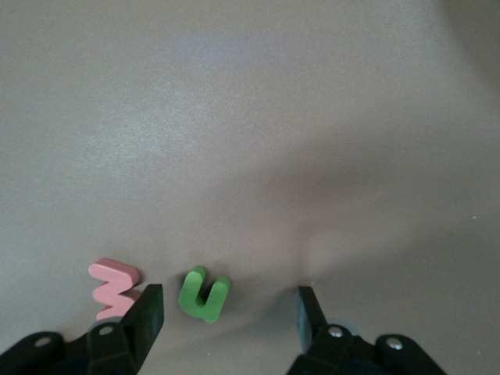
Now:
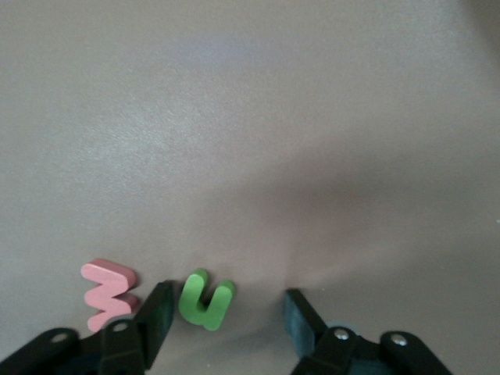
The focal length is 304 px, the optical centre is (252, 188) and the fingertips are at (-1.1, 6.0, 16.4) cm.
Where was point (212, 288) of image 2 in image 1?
[209, 284]
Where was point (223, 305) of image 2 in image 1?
[220, 299]
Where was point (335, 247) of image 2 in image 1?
[327, 242]
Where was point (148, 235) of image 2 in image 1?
[149, 236]
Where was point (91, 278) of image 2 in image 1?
[97, 277]
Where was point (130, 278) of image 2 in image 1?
[134, 276]
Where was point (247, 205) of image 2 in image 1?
[241, 206]
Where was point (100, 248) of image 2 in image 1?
[105, 248]
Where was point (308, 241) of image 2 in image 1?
[301, 238]
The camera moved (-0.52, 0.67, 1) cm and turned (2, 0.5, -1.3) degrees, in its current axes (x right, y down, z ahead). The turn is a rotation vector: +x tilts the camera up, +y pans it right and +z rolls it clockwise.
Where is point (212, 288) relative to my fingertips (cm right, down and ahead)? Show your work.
Match in image 1: (209, 284)
Lens distortion: small
Corrected for the turn = (209, 284) rotated by (-2, -0.5, 1.3) degrees = (203, 295)
Shift in x = 203 − 212 = -9 px, too small to triangulate
Depth by eye ≈ 15.3 cm
Right of the camera = (x − centre x) × depth ÷ focal length = (212 − 252) × 15.3 ÷ 304 = -2.0 cm
Down from the camera = (y − centre y) × depth ÷ focal length = (288 − 188) × 15.3 ÷ 304 = 5.0 cm
Offset = (right, down, depth) − fingertips = (-2.0, 5.0, 15.3) − (-1.1, 6.0, 16.4) = (-0.9, -1.0, -1.1) cm
Would the fingertips close on that exact spot? maybe
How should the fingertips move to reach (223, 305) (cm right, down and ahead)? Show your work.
Match in image 1: (220, 299)
Lens distortion: small
Corrected for the turn = (220, 299) rotated by (-2, -0.5, 1.3) degrees = (214, 311)
Shift in x = 214 − 223 = -9 px, too small to triangulate
Depth by eye ≈ 14.5 cm
Right of the camera = (x − centre x) × depth ÷ focal length = (223 − 252) × 14.5 ÷ 304 = -1.4 cm
Down from the camera = (y − centre y) × depth ÷ focal length = (305 − 188) × 14.5 ÷ 304 = 5.6 cm
Offset = (right, down, depth) − fingertips = (-1.4, 5.6, 14.5) − (-1.1, 6.0, 16.4) = (-0.3, -0.4, -1.9) cm
Would the fingertips close on that exact spot? yes
